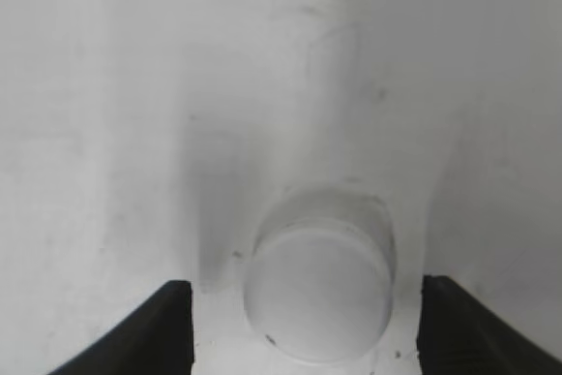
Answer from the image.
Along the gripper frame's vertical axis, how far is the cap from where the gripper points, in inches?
0.2 inches up
